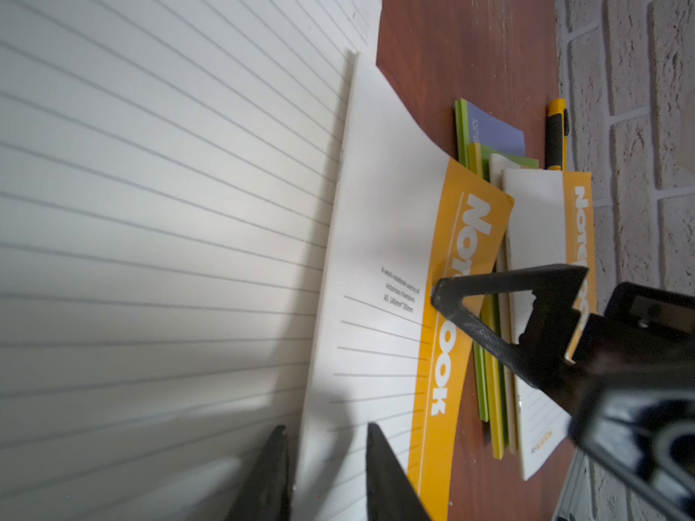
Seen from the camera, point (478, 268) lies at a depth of 18 centimeters.
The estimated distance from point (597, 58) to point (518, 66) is 31 centimeters.
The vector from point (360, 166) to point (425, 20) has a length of 12 centimeters.
